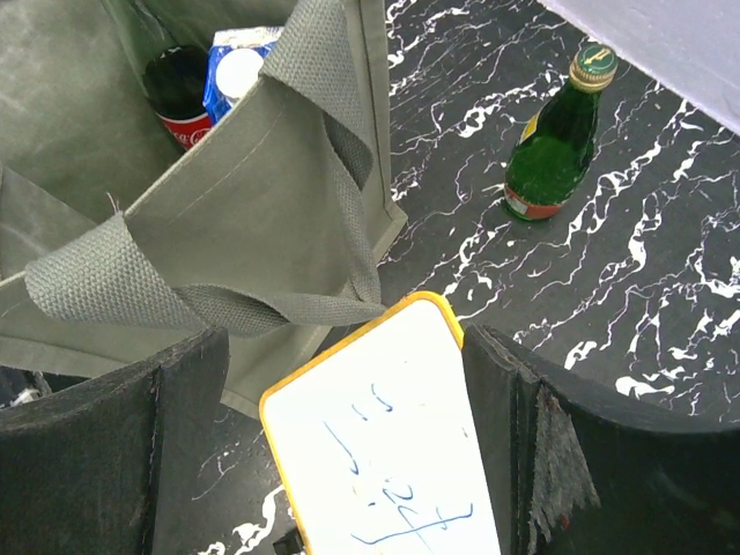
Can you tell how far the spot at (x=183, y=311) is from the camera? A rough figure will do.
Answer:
17 cm
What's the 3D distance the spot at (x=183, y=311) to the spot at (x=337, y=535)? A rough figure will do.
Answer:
26 cm
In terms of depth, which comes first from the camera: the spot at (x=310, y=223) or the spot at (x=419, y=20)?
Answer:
the spot at (x=310, y=223)
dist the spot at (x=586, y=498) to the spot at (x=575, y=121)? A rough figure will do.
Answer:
33 cm
